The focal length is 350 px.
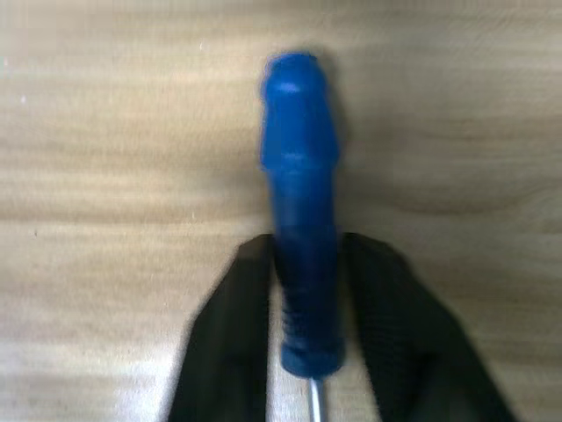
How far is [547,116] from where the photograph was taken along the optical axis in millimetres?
98

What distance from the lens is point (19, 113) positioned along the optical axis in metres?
0.11

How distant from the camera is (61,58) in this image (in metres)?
0.10

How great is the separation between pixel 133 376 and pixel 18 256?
0.176 feet

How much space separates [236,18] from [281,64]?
0.084 ft

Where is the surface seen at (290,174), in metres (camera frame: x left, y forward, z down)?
(-0.002, 0.088, -0.010)

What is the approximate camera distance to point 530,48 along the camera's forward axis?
0.10 meters

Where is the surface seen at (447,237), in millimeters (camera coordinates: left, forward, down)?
(-49, 101, 7)

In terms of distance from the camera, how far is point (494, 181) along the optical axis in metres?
0.10

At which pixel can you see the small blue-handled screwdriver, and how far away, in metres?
[300, 194], 0.089 metres

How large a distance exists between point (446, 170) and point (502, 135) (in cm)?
2.0

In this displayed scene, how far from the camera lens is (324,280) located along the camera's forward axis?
0.303 feet

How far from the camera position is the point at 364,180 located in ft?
0.33

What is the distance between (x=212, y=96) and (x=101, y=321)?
7.9cm

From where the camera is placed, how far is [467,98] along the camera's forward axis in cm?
9.9
